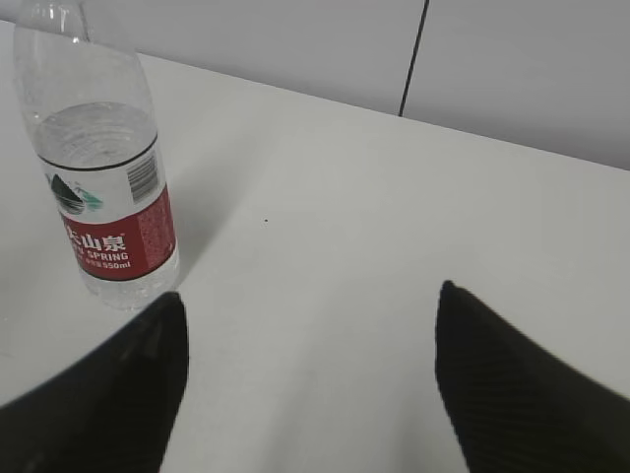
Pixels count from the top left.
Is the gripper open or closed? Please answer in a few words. The gripper is open.
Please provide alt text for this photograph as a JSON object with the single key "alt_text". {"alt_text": "A clear plastic bottle with a red and white label stands at the left of a pale surface, with two dark gripper fingers in the foreground."}
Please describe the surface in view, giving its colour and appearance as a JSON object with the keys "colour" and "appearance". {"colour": "white or light grey", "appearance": "smooth, flat and mostly bare"}
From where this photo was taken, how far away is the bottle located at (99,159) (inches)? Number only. 9.7
